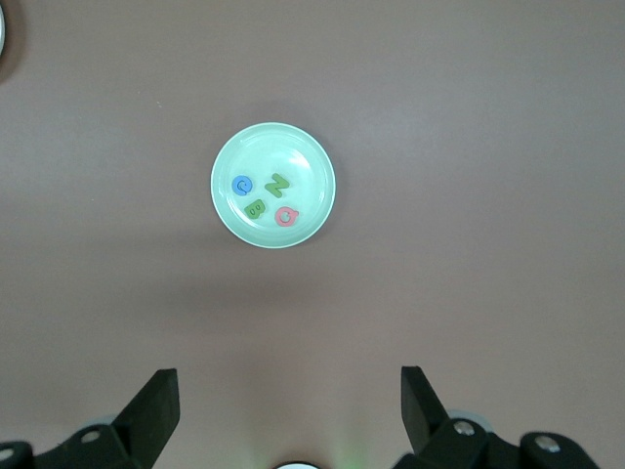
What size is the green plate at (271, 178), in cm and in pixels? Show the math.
Physical span ≈ 19.7 cm
Edge pixels: (273, 123), (273, 247)
Span in the image = 247 - 123 = 124 px
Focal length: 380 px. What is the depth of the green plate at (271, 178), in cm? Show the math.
Depth = focal length × physical span / span in the image = 380 × 19.7 / 124 = 60.4 cm
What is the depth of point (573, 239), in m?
0.62
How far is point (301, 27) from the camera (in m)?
0.58
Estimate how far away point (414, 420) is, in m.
0.13
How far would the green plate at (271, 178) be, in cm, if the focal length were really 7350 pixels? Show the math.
Depth = focal length × physical span / span in the image = 7350 × 19.7 / 124 = 1167.7 cm
